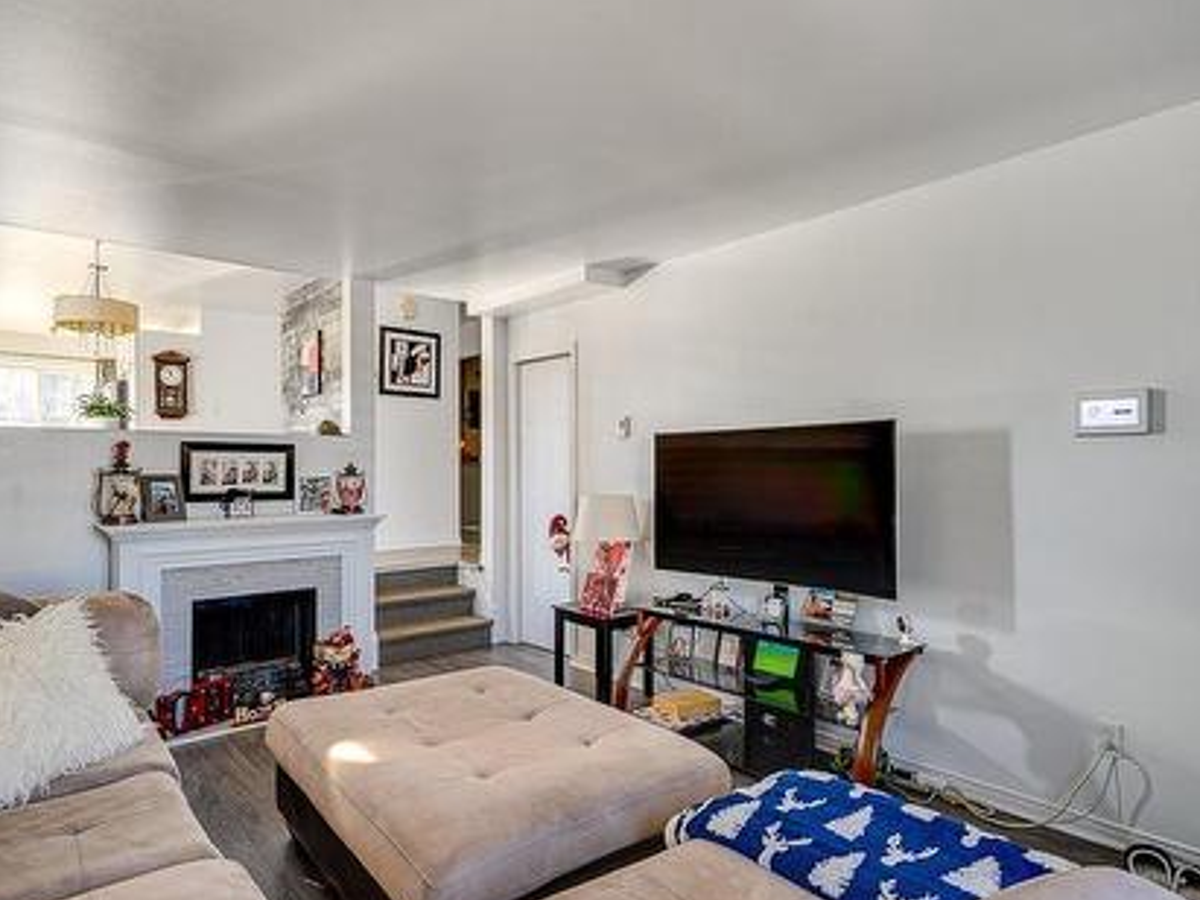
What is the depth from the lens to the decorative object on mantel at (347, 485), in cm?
434.8
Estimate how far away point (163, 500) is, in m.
3.807
